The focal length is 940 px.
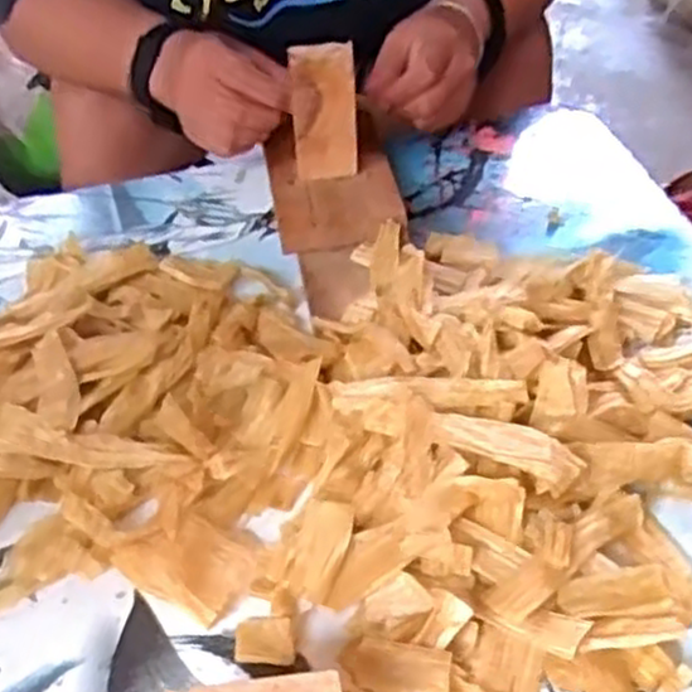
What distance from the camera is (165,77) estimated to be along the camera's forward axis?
75.7 cm

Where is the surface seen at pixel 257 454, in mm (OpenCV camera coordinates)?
(-50, 61, 527)

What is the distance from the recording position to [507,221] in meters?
0.708

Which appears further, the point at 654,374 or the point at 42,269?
the point at 42,269

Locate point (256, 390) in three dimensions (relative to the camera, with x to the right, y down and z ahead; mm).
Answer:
(-54, 27, 569)

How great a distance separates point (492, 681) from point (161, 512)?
7.65 inches

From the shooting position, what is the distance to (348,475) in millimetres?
508

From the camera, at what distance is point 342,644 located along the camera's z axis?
1.498 feet

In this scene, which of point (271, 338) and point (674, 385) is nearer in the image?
point (674, 385)

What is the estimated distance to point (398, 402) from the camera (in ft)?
1.687

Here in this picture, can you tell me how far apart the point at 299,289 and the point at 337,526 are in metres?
0.219

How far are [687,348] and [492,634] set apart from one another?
0.240m

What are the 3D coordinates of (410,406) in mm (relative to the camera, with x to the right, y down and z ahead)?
(35, 33, 510)

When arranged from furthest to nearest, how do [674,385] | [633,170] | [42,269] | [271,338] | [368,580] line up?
[633,170] > [42,269] > [271,338] > [674,385] > [368,580]

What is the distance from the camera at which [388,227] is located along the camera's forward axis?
64.9 centimetres

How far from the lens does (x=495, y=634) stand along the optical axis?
44.7 centimetres

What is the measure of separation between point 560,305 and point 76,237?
355 mm

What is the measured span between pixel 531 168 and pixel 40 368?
409 mm

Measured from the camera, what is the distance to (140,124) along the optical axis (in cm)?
88.8

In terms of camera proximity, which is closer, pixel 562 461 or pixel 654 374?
pixel 562 461

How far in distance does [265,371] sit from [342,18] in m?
0.490

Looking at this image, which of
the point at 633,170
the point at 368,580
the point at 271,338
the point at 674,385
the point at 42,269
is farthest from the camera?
the point at 633,170

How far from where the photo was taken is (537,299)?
0.581 metres
